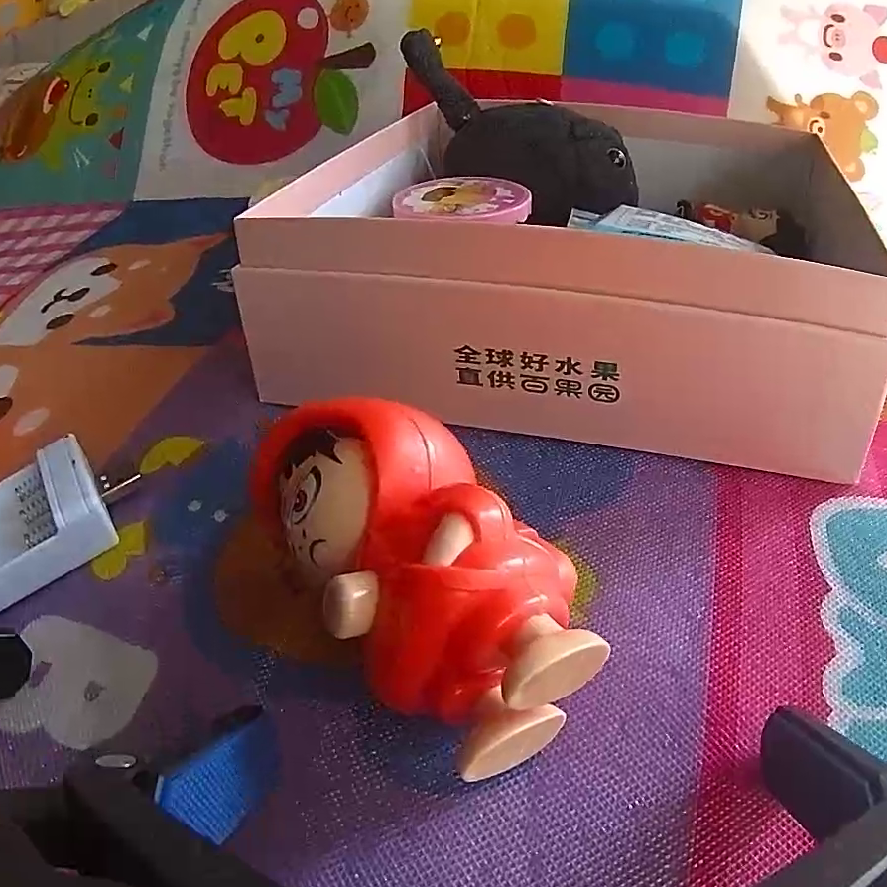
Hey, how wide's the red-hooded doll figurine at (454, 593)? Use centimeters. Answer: 3.8
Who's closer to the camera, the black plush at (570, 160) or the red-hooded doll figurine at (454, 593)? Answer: red-hooded doll figurine
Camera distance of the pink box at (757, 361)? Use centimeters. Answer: 19.0
